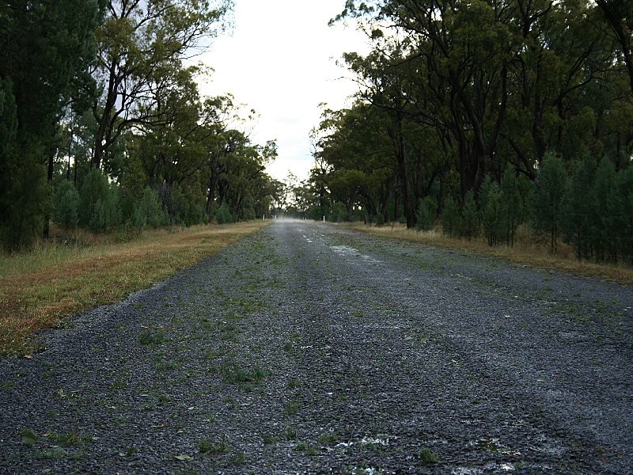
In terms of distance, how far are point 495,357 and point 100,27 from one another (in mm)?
22174

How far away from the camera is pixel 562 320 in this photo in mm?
5613

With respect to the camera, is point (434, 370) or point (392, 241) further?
point (392, 241)

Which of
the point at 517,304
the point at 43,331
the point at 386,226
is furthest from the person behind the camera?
the point at 386,226

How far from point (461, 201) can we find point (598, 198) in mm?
12114

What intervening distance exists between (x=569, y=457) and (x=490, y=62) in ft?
67.9

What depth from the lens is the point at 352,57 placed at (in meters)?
27.8

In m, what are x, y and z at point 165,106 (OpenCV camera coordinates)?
(-8.96, -7.79, 28.75)

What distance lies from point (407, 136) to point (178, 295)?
2805 centimetres

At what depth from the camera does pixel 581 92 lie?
2797 cm

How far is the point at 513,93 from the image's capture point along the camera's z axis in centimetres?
2911

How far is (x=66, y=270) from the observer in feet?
32.2

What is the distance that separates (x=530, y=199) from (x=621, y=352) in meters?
13.4

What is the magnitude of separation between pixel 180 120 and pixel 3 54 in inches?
676

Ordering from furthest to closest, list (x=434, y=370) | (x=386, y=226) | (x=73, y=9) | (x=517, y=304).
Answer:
(x=386, y=226) > (x=73, y=9) > (x=517, y=304) > (x=434, y=370)

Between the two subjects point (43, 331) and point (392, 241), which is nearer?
point (43, 331)

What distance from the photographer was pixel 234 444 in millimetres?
2609

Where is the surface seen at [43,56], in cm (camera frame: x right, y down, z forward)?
(-781, -518, 1386)

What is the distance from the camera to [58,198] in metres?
19.6

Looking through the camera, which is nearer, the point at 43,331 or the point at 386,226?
the point at 43,331

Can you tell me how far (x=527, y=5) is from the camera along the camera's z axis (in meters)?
21.8

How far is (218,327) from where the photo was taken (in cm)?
529

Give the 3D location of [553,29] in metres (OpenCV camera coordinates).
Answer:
(11.02, -9.66, 22.48)
